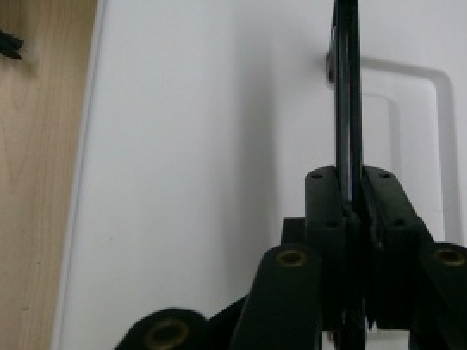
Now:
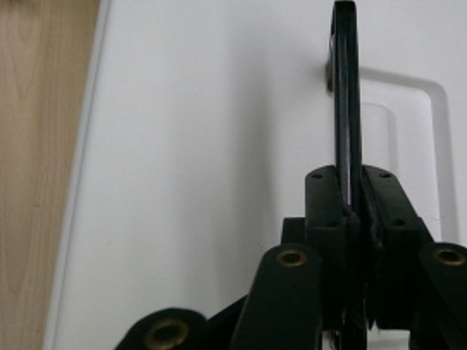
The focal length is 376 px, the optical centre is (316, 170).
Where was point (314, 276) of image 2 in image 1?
on the gripper
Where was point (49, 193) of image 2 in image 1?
[40, 294]
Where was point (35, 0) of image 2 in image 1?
[32, 60]
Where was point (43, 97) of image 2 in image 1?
[38, 177]
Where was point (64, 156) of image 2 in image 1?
[59, 247]
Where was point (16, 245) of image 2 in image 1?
out of view
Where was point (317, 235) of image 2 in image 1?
on the gripper
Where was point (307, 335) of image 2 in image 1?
on the gripper
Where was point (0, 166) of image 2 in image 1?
out of view
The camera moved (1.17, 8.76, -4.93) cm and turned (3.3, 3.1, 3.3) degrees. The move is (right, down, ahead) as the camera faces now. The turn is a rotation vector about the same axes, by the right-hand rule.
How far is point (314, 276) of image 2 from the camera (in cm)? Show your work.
Same point in image 1: it moves with the camera, so can't triangulate
Depth by eye: about 6.6 cm
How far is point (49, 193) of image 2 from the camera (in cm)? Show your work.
Same point in image 1: (40, 294)
Lens distortion: small
Without the rotation = (40, 294) rotated by (-3.3, -3.1, -3.3) degrees = (9, 342)
Parallax in y = 342 - 193 = 149 px
Pixels from centre = 342 - 170 = 172 px
Depth = (focal length * move down - pixels from centre * move ahead) / parallax = (376 * 8.76 - 172 * (-4.93)) / 149 = (3293.76 - (-847.96)) / 149 = 4141.72 / 149 = 27.8 cm
